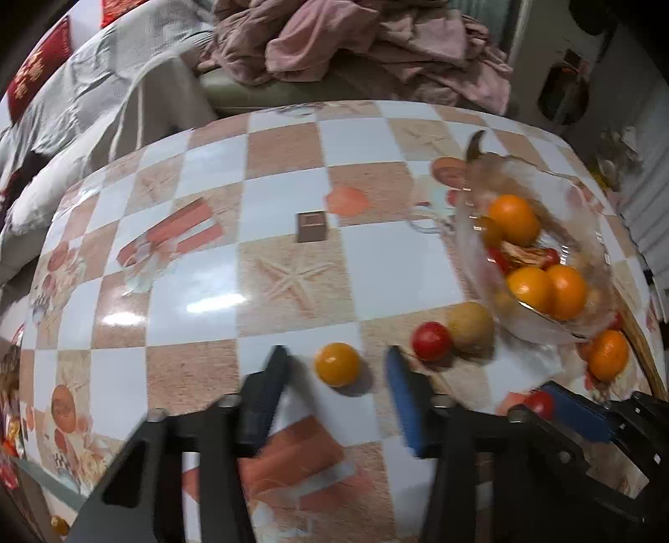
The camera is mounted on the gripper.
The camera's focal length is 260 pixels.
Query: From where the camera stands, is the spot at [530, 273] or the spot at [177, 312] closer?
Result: spot at [530, 273]
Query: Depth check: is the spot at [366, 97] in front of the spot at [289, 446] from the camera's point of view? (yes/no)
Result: no
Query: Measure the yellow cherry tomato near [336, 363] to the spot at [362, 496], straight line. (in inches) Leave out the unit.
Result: 3
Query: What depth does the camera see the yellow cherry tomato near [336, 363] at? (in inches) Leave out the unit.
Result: 4
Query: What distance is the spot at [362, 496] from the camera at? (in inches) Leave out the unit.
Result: 4
